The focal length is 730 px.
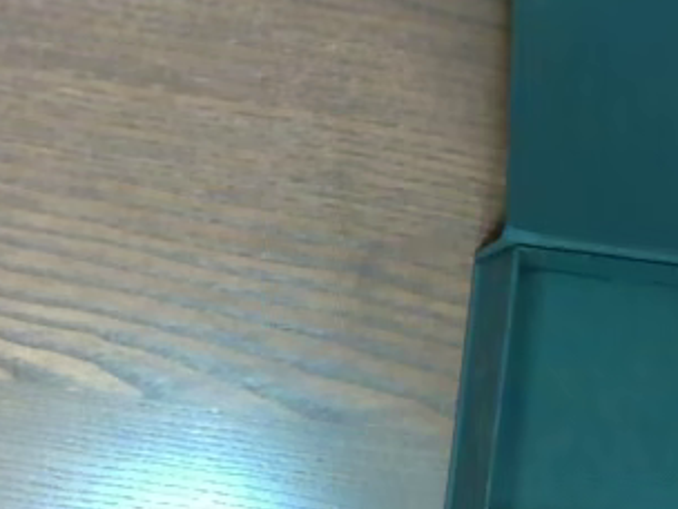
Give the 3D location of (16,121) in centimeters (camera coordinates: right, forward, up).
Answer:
(-14.8, 35.4, 6.0)

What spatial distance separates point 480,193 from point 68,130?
0.19m

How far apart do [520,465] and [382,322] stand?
9.3 cm

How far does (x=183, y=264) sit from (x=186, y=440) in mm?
82

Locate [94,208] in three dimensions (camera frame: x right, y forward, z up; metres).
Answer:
(-0.112, 0.349, 0.020)

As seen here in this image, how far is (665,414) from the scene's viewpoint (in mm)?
325

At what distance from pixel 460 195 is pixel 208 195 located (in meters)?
0.12

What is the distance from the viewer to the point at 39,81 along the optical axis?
0.35 meters

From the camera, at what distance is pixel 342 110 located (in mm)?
344

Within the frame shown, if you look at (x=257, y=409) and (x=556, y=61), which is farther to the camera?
(x=257, y=409)

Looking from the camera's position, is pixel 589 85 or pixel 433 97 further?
pixel 433 97

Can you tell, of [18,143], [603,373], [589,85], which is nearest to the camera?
[589,85]

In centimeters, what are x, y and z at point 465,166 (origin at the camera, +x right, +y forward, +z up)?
(6.0, 33.9, 4.1)

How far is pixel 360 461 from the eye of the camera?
0.33m

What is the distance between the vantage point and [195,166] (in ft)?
1.14

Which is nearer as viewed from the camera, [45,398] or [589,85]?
[589,85]

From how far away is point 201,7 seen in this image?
351 millimetres

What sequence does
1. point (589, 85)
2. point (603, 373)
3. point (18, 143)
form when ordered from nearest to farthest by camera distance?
point (589, 85)
point (603, 373)
point (18, 143)

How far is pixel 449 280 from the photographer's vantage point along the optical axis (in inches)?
13.24

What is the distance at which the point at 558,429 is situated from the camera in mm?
327

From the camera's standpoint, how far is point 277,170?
0.34m

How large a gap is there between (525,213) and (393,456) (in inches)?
5.51
